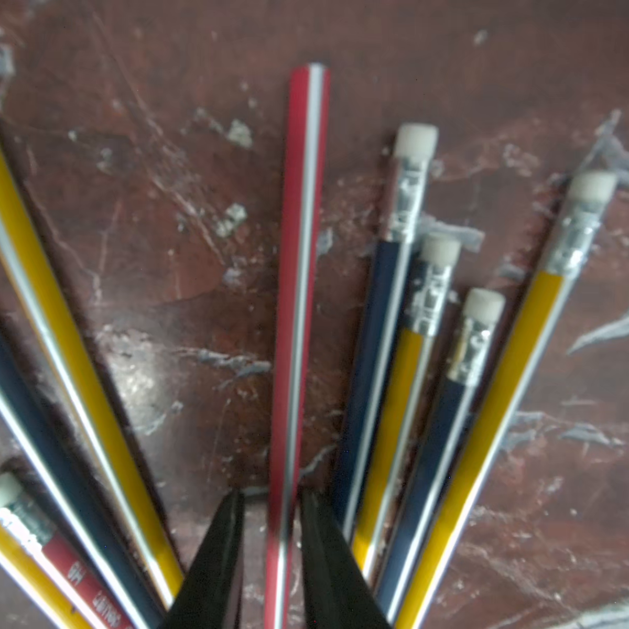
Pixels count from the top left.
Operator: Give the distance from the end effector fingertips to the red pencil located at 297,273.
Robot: 6.3 centimeters
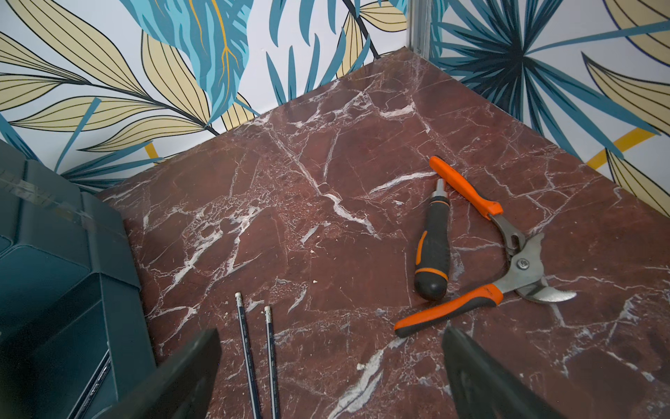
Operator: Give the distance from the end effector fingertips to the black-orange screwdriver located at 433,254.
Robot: 19.0 centimeters
